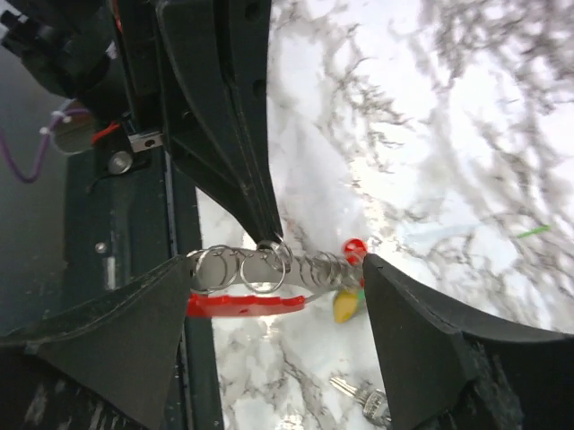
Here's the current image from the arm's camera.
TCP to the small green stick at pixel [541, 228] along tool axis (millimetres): 98
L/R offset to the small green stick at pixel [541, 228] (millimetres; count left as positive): -218
